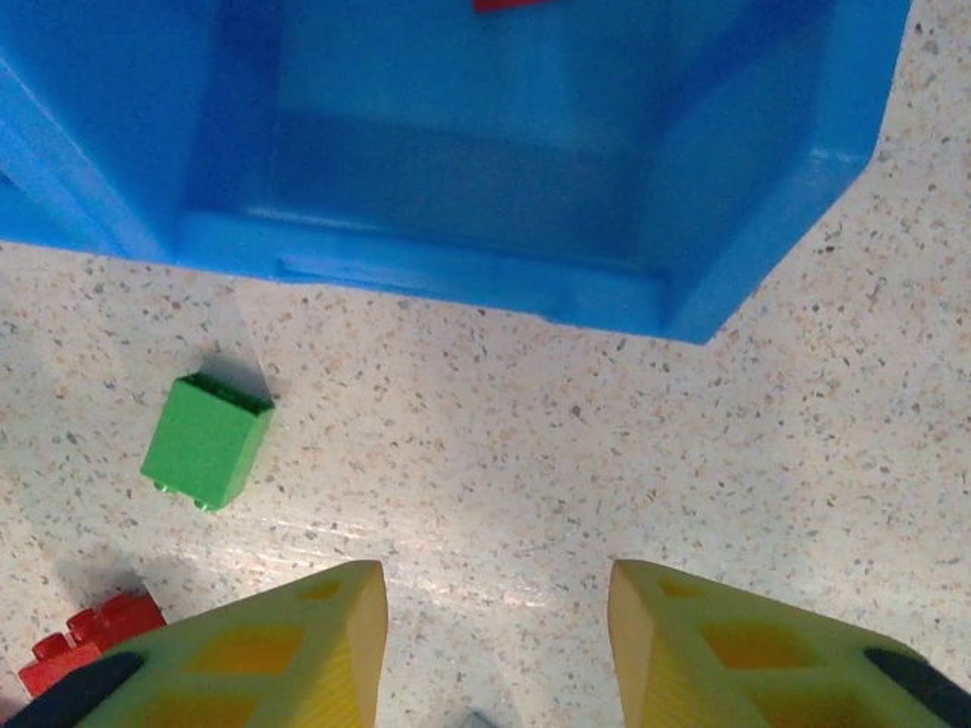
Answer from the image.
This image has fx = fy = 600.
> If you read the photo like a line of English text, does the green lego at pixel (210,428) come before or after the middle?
Before.
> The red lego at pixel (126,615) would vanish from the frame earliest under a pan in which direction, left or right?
Right.
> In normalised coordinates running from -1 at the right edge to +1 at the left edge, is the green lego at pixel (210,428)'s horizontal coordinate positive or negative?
Positive.
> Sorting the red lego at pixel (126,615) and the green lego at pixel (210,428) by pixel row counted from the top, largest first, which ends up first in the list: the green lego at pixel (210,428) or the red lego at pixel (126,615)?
The red lego.
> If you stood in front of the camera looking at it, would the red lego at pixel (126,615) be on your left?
No.
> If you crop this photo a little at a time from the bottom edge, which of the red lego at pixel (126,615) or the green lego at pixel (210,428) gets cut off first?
The red lego.
